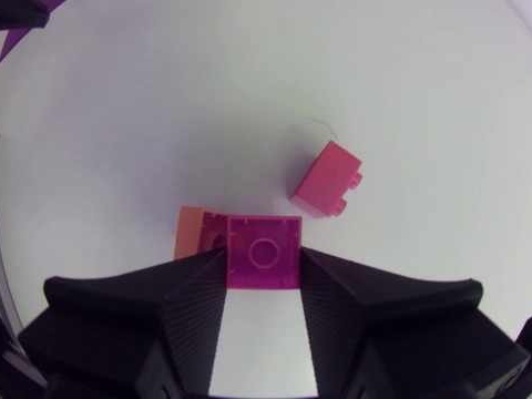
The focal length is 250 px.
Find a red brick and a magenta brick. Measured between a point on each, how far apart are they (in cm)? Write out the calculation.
Red brick: pixel (326, 176), depth ≈ 11.3 cm
Magenta brick: pixel (263, 249), depth ≈ 10.5 cm
Gap across the image ≈ 4.3 cm
Depth gap = 11.3 − 10.5 = 0.8 cm
Straight-line distance = √(gap across the image² + depth gap²) = √(4.3² + 0.8²) = 4.4 cm
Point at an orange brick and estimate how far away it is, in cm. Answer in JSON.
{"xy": [200, 234], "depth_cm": 10.7}
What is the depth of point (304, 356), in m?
0.127
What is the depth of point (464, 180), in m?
0.145
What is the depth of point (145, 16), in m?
0.170
